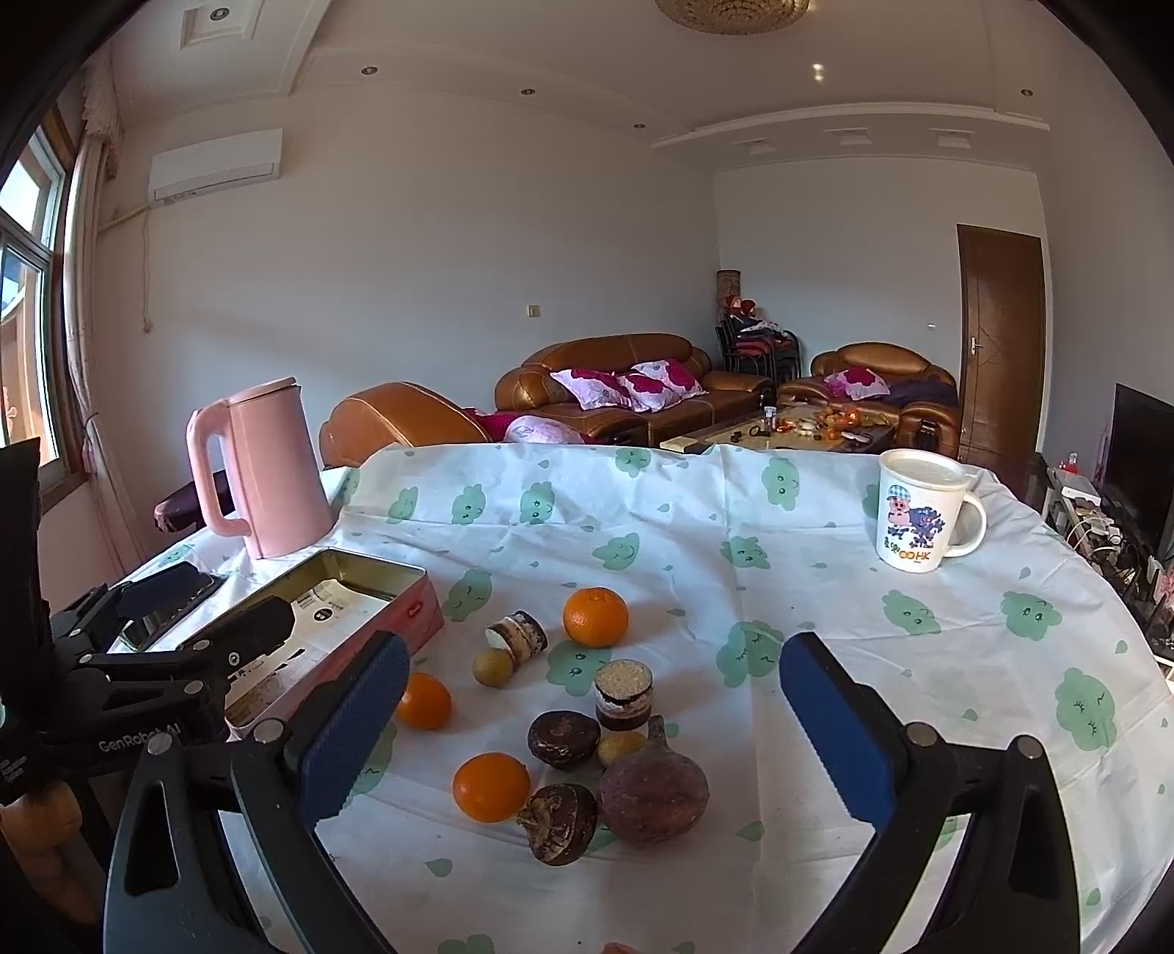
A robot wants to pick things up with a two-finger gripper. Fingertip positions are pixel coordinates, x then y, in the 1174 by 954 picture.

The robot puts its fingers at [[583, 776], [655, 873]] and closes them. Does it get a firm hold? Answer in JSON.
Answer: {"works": true}

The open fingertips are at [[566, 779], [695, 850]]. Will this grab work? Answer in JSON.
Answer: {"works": true}

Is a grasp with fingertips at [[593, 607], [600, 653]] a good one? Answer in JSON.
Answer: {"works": true}

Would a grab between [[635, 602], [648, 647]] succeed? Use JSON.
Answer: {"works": false, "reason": "slips"}

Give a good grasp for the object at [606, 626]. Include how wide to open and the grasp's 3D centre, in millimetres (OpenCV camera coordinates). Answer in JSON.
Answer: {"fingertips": [[558, 639], [635, 619]], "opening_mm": 59, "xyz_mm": [3, 89, 316]}

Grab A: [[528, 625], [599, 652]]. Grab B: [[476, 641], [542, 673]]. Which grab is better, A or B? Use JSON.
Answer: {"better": "B", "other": "slips"}

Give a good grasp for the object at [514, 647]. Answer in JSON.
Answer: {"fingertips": [[481, 644], [532, 674]]}

